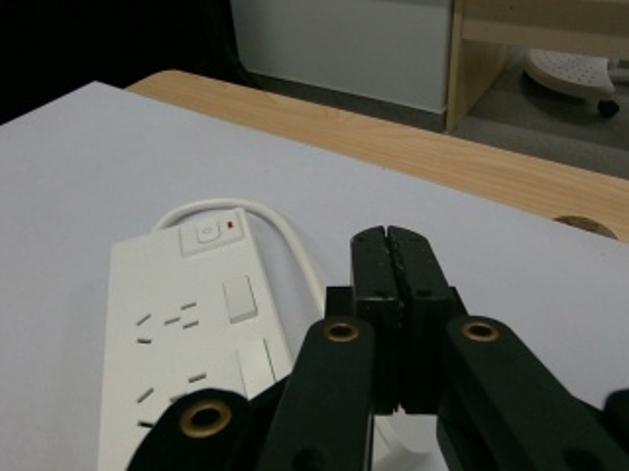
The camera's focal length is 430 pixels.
how far between the strip near [177, 332] and the point at [132, 250]
Measure in cm. No need to be exact.
8
how far between the point at [89, 228] and the point at [494, 73]
Measure in cm. No need to be exact.
168
how far between the point at [386, 352] and the point at [431, 97]
Measure in cm. No need to be exact.
144
how far between the point at [620, 232] and the point at [346, 248]
Measure in cm. No need to be exact.
19
Estimate the distance between the camera and the strip near [177, 332]. Measure in cm. No need to be exact.
22
How far away does the point at [89, 228] sit from the point where this was shot? Measure in cm. No need to be exact.
33
